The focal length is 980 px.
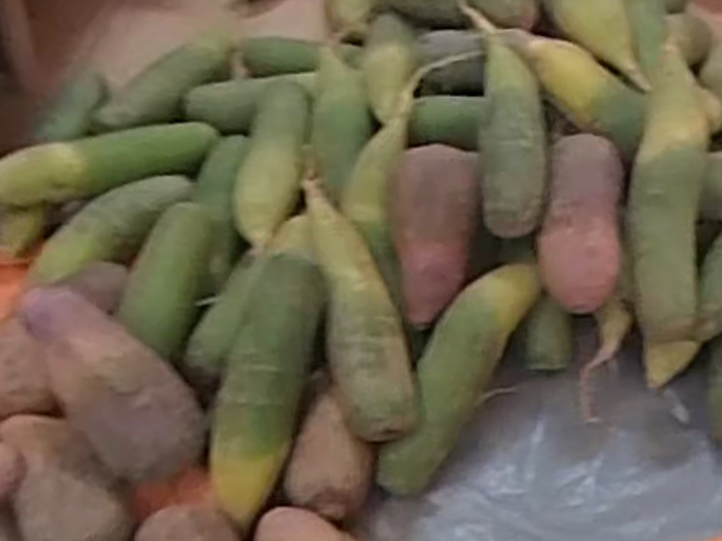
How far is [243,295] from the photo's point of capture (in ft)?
2.43

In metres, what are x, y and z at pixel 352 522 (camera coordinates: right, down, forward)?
(-0.006, 0.193, 0.749)

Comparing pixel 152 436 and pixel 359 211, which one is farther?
pixel 359 211

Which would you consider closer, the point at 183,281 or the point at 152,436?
the point at 152,436

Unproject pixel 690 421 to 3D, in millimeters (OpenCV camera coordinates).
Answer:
(276, 126, 793)

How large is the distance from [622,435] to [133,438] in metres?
0.38

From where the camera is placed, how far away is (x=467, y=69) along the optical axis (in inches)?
34.54

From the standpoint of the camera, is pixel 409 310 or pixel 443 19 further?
pixel 443 19

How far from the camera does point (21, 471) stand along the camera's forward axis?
715mm

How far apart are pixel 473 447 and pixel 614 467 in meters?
0.12

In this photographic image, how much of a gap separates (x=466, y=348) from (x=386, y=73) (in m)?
0.29

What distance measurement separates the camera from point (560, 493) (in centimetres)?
76.4

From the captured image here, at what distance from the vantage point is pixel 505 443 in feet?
2.60

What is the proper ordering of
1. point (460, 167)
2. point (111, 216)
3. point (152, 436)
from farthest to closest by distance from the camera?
point (111, 216) → point (460, 167) → point (152, 436)

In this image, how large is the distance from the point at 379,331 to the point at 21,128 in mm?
543

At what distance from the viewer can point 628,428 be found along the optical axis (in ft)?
2.61

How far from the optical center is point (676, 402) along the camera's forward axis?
80.4 centimetres

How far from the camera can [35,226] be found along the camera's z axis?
0.92 metres

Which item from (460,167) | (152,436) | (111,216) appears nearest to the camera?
(152,436)

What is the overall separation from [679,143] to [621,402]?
0.721 ft

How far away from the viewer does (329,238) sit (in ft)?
2.50

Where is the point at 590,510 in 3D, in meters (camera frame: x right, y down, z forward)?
(0.181, 0.189, 0.750)

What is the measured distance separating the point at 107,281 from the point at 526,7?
0.45 metres
